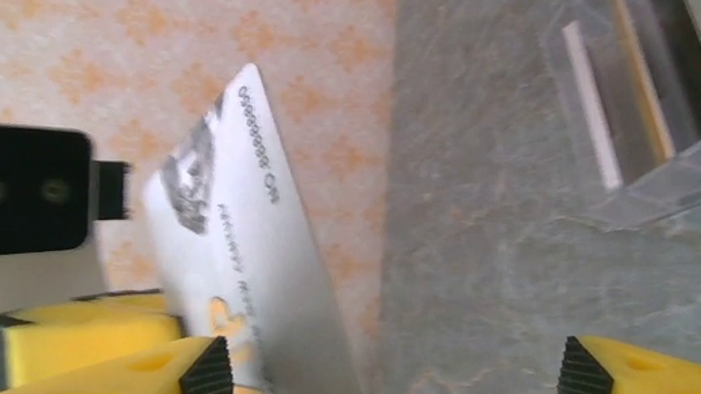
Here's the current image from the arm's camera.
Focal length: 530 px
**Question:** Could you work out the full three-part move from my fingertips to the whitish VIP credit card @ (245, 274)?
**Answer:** Left 2.9 centimeters; up 0.8 centimeters; forward 1.4 centimeters

